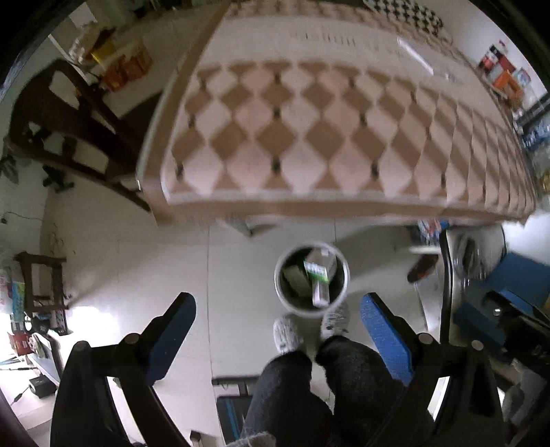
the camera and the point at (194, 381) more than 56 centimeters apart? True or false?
True.

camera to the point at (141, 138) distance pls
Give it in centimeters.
63.6 centimeters.

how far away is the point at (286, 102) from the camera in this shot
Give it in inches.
10.0 inches.

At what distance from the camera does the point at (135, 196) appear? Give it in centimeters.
85.2 centimeters.

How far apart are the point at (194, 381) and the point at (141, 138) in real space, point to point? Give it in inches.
46.2 inches.

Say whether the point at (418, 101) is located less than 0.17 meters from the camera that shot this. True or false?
False.

